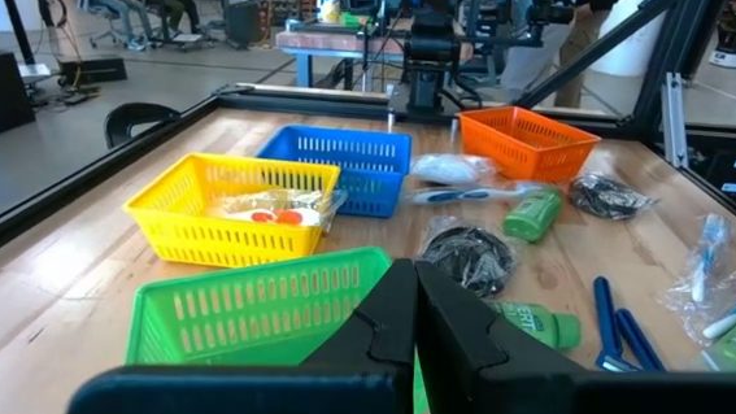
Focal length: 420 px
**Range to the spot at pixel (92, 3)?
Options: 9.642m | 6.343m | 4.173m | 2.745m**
4.173m

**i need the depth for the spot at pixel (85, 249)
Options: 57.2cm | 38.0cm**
38.0cm

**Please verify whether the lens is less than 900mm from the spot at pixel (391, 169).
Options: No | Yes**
Yes

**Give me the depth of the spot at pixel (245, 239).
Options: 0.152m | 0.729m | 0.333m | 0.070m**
0.333m

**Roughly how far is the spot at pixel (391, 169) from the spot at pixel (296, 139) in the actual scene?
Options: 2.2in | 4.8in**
4.8in

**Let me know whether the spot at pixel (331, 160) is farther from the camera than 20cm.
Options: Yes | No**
Yes

